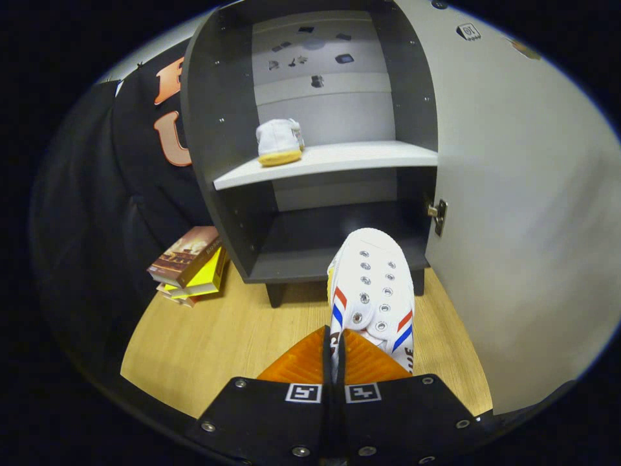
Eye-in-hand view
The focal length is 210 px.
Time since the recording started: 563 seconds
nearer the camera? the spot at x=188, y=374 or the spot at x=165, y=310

spot at x=188, y=374

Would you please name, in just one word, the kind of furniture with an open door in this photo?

Cabinet

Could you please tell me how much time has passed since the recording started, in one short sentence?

563 seconds have passed since the recording started.

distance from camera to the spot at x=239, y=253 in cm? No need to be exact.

35

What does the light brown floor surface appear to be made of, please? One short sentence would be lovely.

It appears to be made of wood or a wood-look material.

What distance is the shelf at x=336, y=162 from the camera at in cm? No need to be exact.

27

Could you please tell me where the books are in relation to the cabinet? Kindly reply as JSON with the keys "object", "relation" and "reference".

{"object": "books", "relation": "next to", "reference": "cabinet"}

